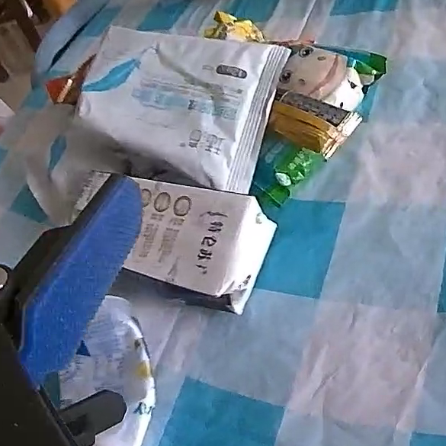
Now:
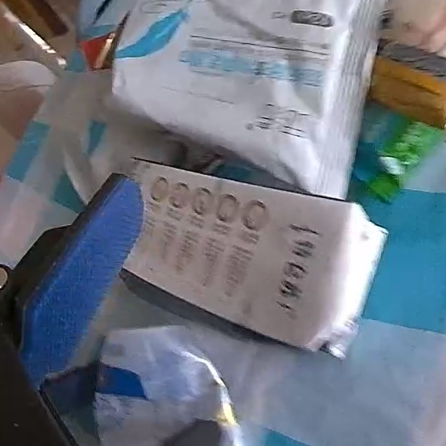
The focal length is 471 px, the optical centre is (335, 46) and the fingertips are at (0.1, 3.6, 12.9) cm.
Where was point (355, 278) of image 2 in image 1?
[251, 249]
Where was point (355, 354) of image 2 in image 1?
[252, 313]
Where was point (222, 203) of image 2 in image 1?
[158, 198]
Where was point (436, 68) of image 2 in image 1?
[317, 109]
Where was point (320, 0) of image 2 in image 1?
[239, 59]
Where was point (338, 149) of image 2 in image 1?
[244, 164]
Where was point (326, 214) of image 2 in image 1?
[232, 203]
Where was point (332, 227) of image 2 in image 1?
[235, 212]
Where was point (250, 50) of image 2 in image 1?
[185, 91]
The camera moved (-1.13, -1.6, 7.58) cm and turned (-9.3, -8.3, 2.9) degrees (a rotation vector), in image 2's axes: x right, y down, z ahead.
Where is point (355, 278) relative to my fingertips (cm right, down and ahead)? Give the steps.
In image 1: (251, 249)
Lens distortion: noticeable, but triangulation still works here
Corrected for the turn = (251, 249) rotated by (9.3, 8.3, -2.9) degrees = (331, 163)
Shift in y = 163 - 278 = -115 px
Pixels from centre = 163 - 46 = 117 px
Depth = (focal length * move down - pixels from centre * move ahead) / shift = (471 * (-1.6) - 117 * 7.58) / (-115) = (-753.6 - 886.86) / (-115) = -1640.46 / (-115) = 14.3 cm
Right of the camera ≈ 0.7 cm
Down from the camera ≈ 7.7 cm
From the fingertips = (right, down, depth) - fingertips = (0.7, 7.7, 14.3) - (0.1, 3.6, 12.9) = (0.6, 4.1, 1.4) cm
Between the fingers? no
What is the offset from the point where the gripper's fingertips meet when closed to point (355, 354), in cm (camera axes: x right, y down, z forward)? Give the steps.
In image 1: (252, 313)
Lens distortion: noticeable, but triangulation still works here
Corrected for the turn = (252, 313) rotated by (9.3, 8.3, -2.9) degrees = (335, 219)
Shift in y = 219 - 354 = -135 px
Pixels from centre = 219 - 46 = 173 px
Depth = (focal length * move down - pixels from centre * move ahead) / shift = (471 * (-1.6) - 173 * 7.58) / (-135) = (-753.6 - 1311.34) / (-135) = -2064.94 / (-135) = 15.3 cm
Right of the camera ≈ 0.8 cm
Down from the camera ≈ 11.9 cm
From the fingertips = (right, down, depth) - fingertips = (0.8, 11.9, 15.3) - (0.1, 3.6, 12.9) = (0.7, 8.3, 2.4) cm
Between the fingers? no
